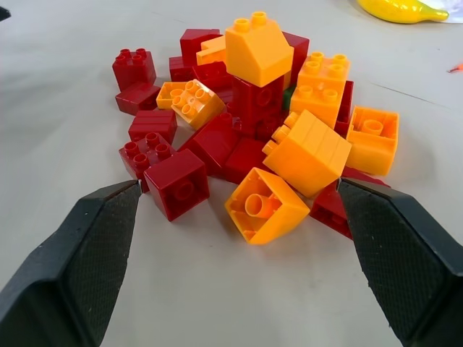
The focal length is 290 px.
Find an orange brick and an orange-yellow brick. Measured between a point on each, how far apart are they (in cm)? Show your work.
Orange brick: pixel (373, 128), depth ≈ 19.1 cm
Orange-yellow brick: pixel (264, 207), depth ≈ 13.9 cm
Gap across the image ≈ 9.3 cm
Depth gap = 19.1 − 13.9 = 5.2 cm
Total distance = √(gap across the image² + depth gap²) = √(9.3² + 5.2²) = 10.7 cm
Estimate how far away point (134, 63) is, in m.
0.24
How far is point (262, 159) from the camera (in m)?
0.17
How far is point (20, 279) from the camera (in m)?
0.06
